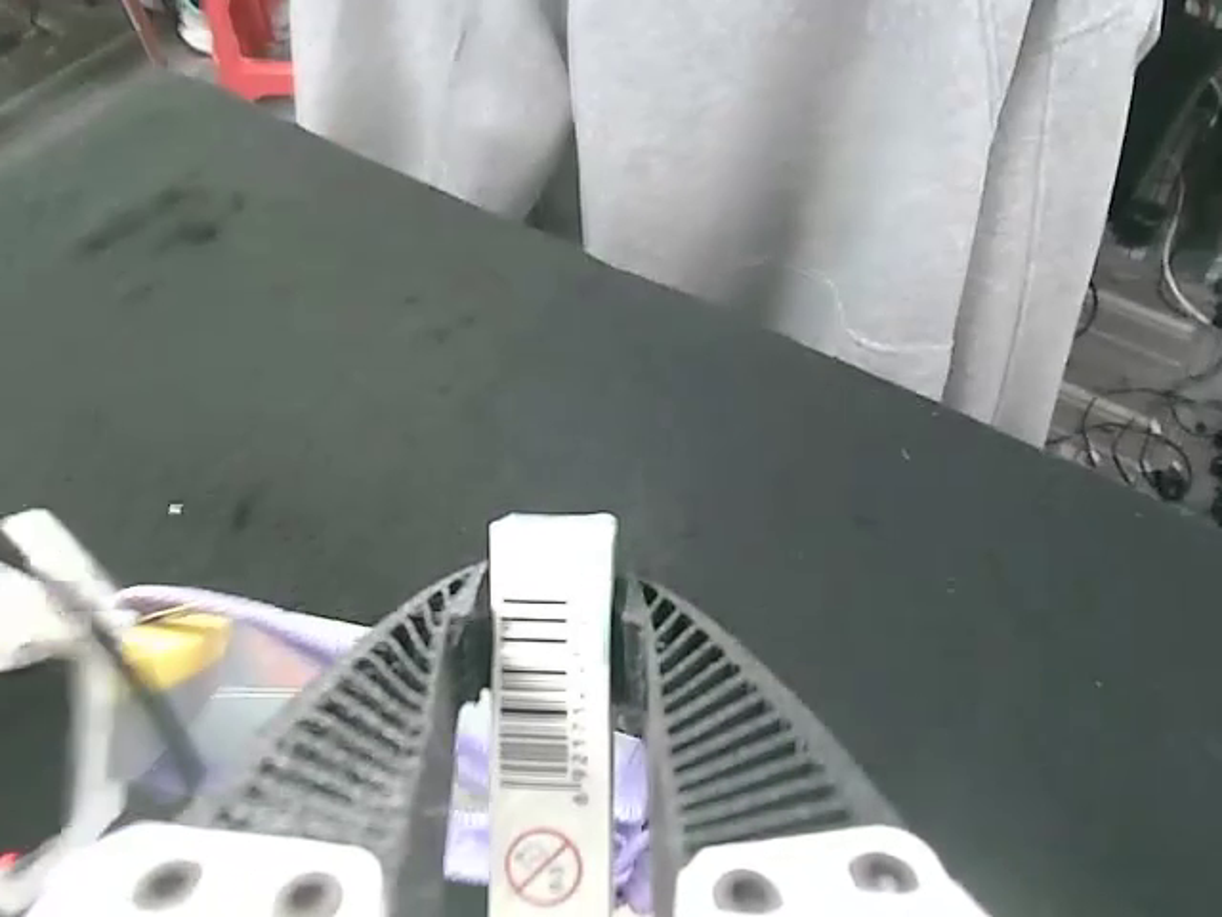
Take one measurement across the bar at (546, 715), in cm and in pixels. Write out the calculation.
Physical size ~ 1.7 cm
Edges: (491, 715), (610, 715)
Size in pixels = 610 - 491 = 119 px
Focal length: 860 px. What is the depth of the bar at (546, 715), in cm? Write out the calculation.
Distance from the camera = focal length * physical size / size in pixels = 860 * 1.7 / 119 = 12.3 cm
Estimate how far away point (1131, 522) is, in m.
0.412
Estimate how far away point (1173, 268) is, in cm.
128.6
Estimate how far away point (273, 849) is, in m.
0.075
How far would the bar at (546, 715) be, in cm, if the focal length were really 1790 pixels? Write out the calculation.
Distance from the camera = focal length * physical size / size in pixels = 1790 * 1.7 / 119 = 25.6 cm
